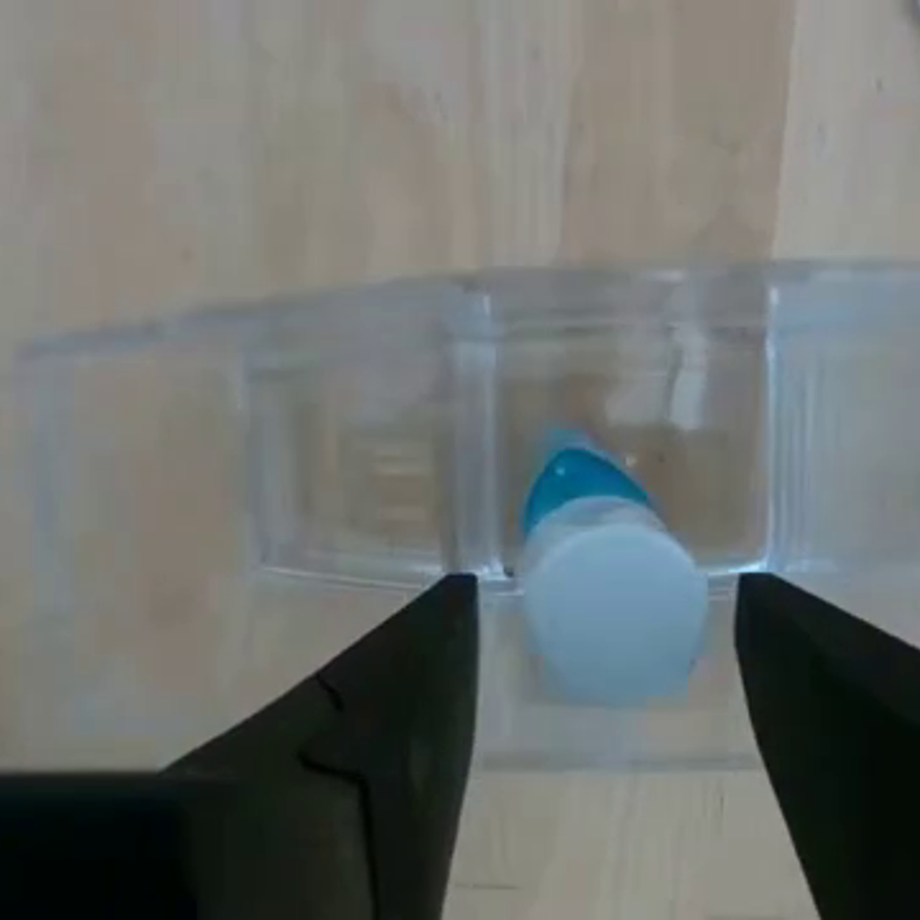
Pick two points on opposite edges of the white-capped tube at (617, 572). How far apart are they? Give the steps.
Actual span ≈ 2.3 cm
Endpoints: (520, 572), (704, 572)
Span in the image = 704 − 520 = 184 px
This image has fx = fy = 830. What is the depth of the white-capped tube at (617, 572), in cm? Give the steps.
Depth = focal length × actual span / span in the image = 830 × 2.3 / 184 = 10.4 cm
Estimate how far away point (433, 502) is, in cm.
19.0
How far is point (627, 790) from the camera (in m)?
0.200
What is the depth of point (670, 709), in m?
0.198
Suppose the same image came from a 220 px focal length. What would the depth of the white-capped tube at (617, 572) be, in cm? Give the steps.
Depth = focal length × actual span / span in the image = 220 × 2.3 / 184 = 2.7 cm
